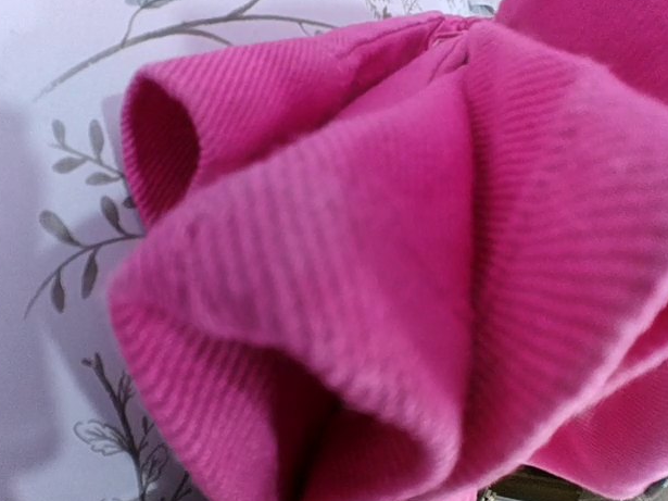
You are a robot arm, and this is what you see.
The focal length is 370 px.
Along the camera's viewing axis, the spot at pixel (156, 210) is 2.2 inches out.
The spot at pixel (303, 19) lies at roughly 3.4 inches from the camera.
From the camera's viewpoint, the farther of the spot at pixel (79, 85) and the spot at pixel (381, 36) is the spot at pixel (381, 36).
